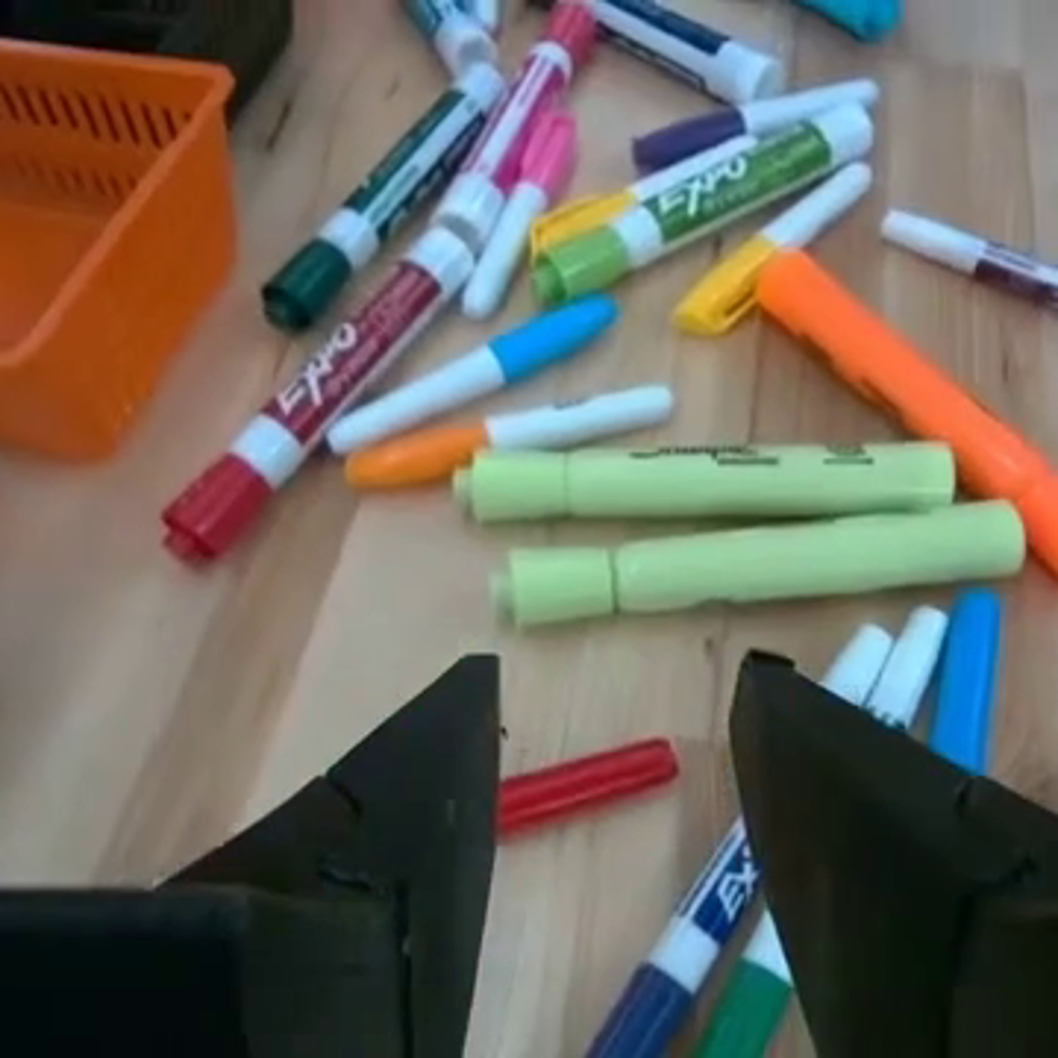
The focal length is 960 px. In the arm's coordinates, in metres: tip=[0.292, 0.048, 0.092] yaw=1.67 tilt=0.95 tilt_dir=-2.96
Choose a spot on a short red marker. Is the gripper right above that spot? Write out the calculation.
Short red marker: at (583, 786)
Where the gripper would land: (644, 913)
Offset right in the image ≈ -0.012 m
Offset up in the image ≈ 0.024 m
Image right, in the arm's axes = (cos(yaw), sin(yaw)) = (cos(1.67), sin(1.67)) = (-0.099, 0.995)
Image up, in the arm's axes = (-sin(yaw), cos(yaw)) = (-0.995, -0.099)
Move = offset right · image right + offset up · image up = -0.012 · (-0.099, 0.995) + 0.024 · (-0.995, -0.099) = (-0.023, -0.014) m
New position = tip + move = (0.292, 0.048) + (-0.023, -0.014) = (0.269, 0.034) m
Distance to move = √((-0.023)² + (-0.014)²) = 0.027 m
Lined up (within 0.02 m)? 0.027 ≥ 0.02, so no
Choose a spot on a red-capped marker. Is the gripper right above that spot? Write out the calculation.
Red-capped marker: at (360, 318)
Where the gripper would land: (644, 913)
Offset right in the image ≈ -0.068 m
Offset up in the image ≈ 0.154 m
Image right, in the arm's axes = (cos(yaw), sin(yaw)) = (cos(1.67), sin(1.67)) = (-0.099, 0.995)
Image up, in the arm's axes = (-sin(yaw), cos(yaw)) = (-0.995, -0.099)
Move = offset right · image right + offset up · image up = -0.068 · (-0.099, 0.995) + 0.154 · (-0.995, -0.099) = (-0.146, -0.083) m
New position = tip + move = (0.292, 0.048) + (-0.146, -0.083) = (0.146, -0.035) m
Distance to move = √((-0.146)² + (-0.083)²) = 0.168 m
Lined up (within 0.02 m)? 0.168 ≥ 0.02, so no
